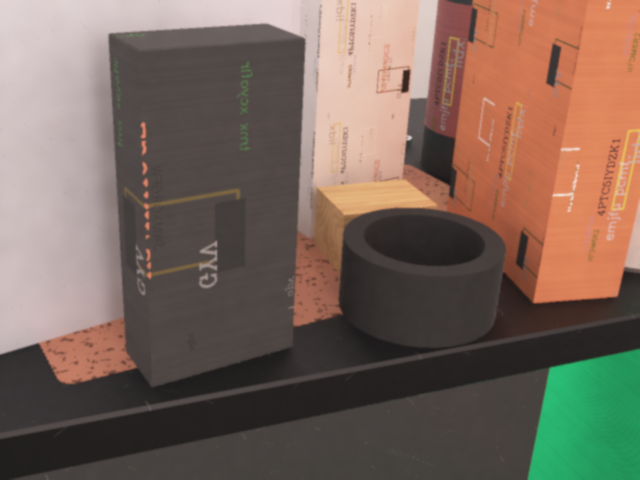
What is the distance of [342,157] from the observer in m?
0.614

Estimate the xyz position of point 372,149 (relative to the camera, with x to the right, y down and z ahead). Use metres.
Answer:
(0.040, -0.068, 0.629)

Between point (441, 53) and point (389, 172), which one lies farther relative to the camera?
point (441, 53)

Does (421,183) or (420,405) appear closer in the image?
(421,183)

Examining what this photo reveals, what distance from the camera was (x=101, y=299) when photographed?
1.621ft

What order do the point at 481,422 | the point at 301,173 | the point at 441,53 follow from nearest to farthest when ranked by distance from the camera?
the point at 301,173 → the point at 441,53 → the point at 481,422

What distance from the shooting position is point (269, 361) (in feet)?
1.556

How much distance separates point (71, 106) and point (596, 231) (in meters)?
0.332

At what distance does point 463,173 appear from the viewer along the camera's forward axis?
650 mm

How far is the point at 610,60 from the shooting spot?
0.488 m

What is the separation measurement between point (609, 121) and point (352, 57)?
181 millimetres

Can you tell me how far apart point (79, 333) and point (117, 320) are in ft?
0.082

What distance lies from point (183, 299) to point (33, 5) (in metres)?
0.163

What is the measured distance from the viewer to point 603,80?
49.2cm

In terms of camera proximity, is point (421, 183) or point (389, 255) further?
point (421, 183)

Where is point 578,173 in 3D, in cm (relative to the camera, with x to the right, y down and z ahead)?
(16.0, -4.1, 51.6)

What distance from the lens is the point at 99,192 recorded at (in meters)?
0.467

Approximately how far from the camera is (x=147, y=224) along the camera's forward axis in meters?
0.404

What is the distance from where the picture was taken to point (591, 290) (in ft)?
1.829

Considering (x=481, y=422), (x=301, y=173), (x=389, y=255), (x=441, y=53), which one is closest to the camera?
(x=389, y=255)

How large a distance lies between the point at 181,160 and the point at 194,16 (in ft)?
0.352

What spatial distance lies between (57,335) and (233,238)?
13.1cm

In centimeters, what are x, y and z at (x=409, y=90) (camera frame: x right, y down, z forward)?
(6.8, -11.3, 63.0)
